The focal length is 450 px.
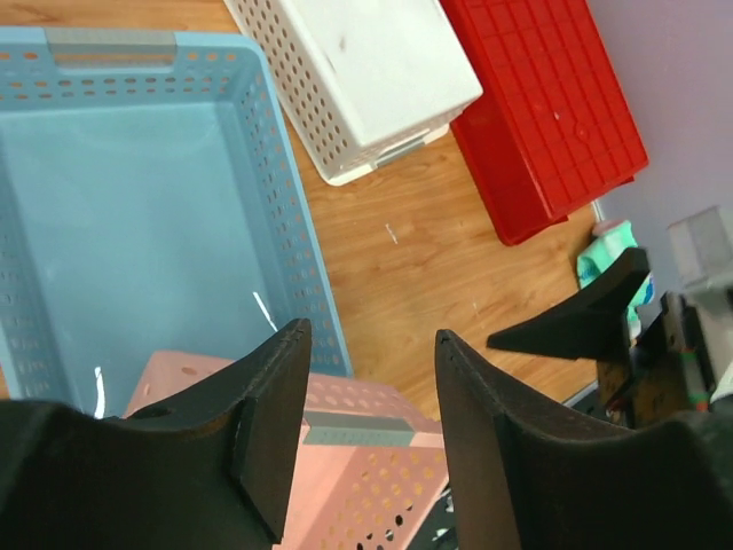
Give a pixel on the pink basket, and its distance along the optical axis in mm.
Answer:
(367, 481), 369 mm

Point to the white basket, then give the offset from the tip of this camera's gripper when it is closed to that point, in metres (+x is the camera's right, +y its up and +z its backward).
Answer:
[367, 69], offset (-0.006, 0.226, -0.292)

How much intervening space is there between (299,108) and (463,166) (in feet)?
0.777

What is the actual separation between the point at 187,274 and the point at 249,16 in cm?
27.3

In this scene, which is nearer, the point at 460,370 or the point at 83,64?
the point at 460,370

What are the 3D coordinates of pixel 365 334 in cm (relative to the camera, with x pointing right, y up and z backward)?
(-0.8, -6.1, -49.5)

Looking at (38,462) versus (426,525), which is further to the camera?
(426,525)

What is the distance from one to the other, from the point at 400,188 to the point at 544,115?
8.47 inches

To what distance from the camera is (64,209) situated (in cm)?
35.9

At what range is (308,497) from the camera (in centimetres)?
38.6

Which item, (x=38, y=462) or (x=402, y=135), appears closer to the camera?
(x=38, y=462)

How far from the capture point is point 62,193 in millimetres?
359

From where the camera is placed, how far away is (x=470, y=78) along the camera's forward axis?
507 mm

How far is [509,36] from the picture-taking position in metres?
0.561

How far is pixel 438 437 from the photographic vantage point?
0.929 ft

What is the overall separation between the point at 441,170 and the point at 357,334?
242mm

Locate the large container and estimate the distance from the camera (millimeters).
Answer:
[544, 115], 572 millimeters

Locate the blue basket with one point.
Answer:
(138,229)

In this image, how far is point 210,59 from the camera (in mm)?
351

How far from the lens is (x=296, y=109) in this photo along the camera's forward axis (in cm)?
47.2

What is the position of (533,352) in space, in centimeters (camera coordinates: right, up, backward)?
(11.4, -5.2, -31.8)
